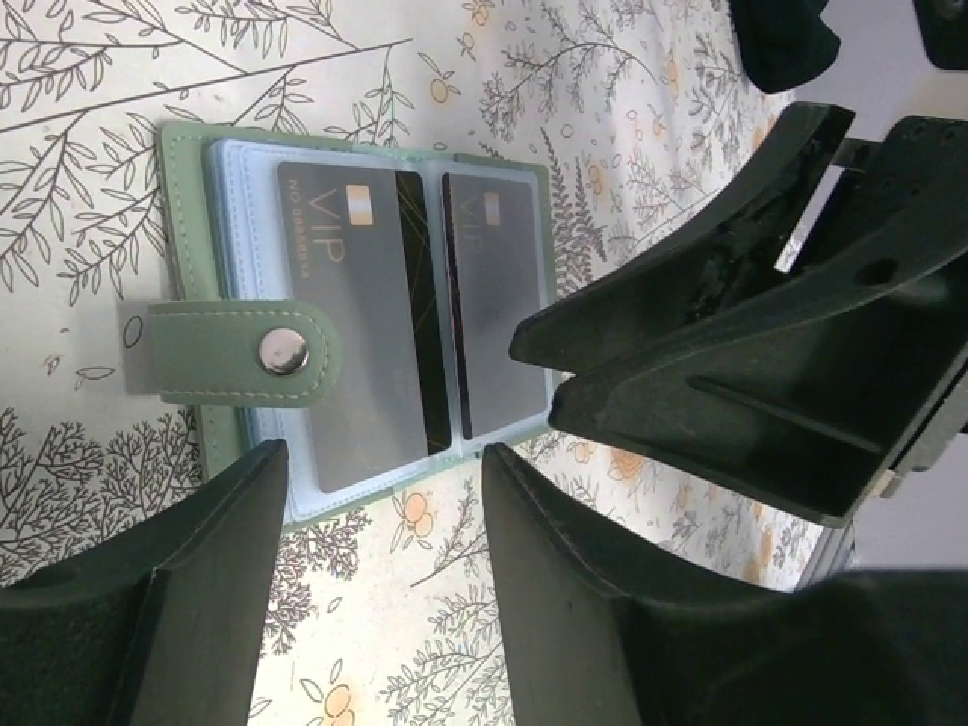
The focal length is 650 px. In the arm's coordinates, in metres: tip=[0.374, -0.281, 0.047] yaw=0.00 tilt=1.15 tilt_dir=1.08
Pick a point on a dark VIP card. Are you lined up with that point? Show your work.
Dark VIP card: pixel (492, 218)
Where the gripper would land if lowered vertically: (313, 447)
Error right in the picture ≈ 0.073 m
Error up in the picture ≈ 0.075 m
Picture right, in the arm's axes = (cos(yaw), sin(yaw)) = (cos(0.00), sin(0.00)) = (1.000, 0.000)
Picture up, in the arm's axes = (-sin(yaw), cos(yaw)) = (0.000, 1.000)
Move = error right · picture right + error up · picture up = 0.073 · (1.000, 0.000) + 0.075 · (0.000, 1.000) = (0.073, 0.075) m
New position = tip + move = (0.374, -0.281) + (0.073, 0.075) = (0.447, -0.206) m
Distance to move = √(0.073² + 0.075²) = 0.105 m
Lined up (within 0.02 m)? 0.105 ≥ 0.02, so no
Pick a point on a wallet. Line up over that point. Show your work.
Wallet: pixel (362, 253)
Where the gripper would land if lowered vertically: (313, 447)
Error right in the picture ≈ 0.015 m
Error up in the picture ≈ 0.053 m
Picture right, in the arm's axes = (cos(yaw), sin(yaw)) = (cos(0.00), sin(0.00)) = (1.000, 0.000)
Picture up, in the arm's axes = (-sin(yaw), cos(yaw)) = (0.000, 1.000)
Move = error right · picture right + error up · picture up = 0.015 · (1.000, 0.000) + 0.053 · (0.000, 1.000) = (0.015, 0.053) m
New position = tip + move = (0.374, -0.281) + (0.015, 0.053) = (0.389, -0.228) m
Distance to move = √(0.015² + 0.053²) = 0.055 m
Lined up before the move (within 0.02 m)? 0.055 ≥ 0.02, so no
